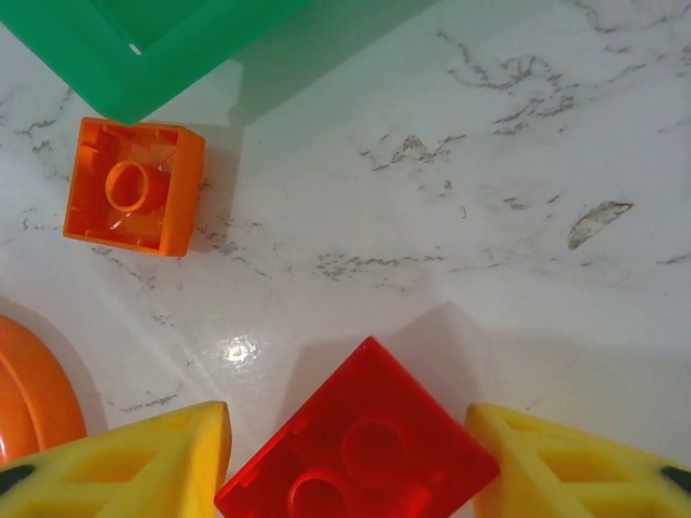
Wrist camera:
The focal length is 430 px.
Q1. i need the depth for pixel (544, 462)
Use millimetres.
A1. Around 67 mm.

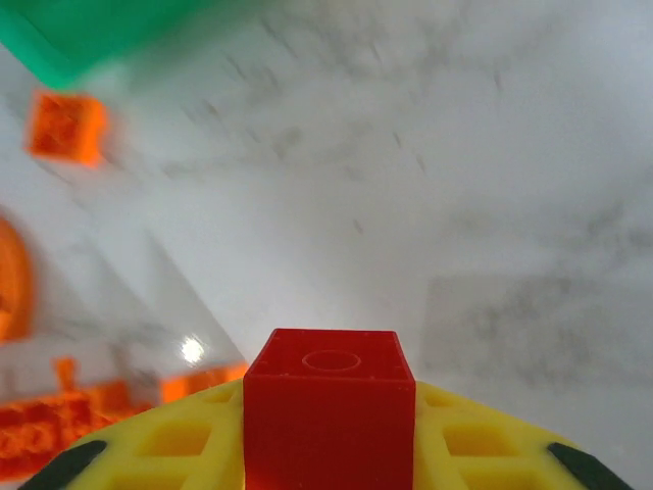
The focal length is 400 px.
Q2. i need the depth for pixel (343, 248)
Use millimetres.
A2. Around 171 mm.

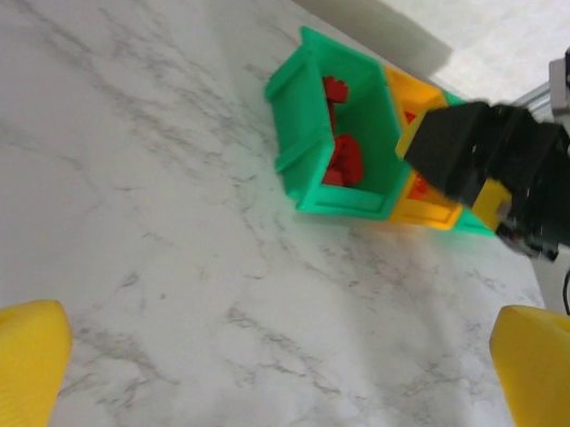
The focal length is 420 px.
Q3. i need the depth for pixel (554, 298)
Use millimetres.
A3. Around 707 mm.

